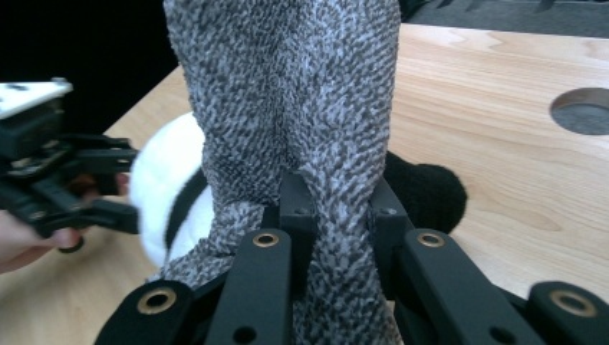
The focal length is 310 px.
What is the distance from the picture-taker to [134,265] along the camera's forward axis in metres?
0.313

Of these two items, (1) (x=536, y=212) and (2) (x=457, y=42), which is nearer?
(1) (x=536, y=212)

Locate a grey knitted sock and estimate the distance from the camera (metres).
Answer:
(287, 108), 0.094 metres

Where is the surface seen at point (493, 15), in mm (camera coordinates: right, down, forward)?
(780, -646, 1275)

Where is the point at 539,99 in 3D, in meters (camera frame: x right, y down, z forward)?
(0.195, -0.060, 0.257)

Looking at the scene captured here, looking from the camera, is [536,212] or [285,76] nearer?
[285,76]

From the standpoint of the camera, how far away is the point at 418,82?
12.52 inches

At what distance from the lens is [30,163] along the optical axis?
0.765ft

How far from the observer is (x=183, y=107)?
45.9 centimetres

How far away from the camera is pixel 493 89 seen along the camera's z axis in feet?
0.916

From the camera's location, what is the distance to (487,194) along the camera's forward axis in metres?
0.227

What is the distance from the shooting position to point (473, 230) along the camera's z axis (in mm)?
216

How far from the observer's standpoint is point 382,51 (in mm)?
84

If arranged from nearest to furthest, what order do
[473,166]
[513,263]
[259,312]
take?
1. [259,312]
2. [513,263]
3. [473,166]

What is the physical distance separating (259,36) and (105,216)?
199mm

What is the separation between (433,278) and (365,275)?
0.018m

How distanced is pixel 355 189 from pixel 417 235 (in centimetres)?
1.8

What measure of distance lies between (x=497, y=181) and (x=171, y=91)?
469mm
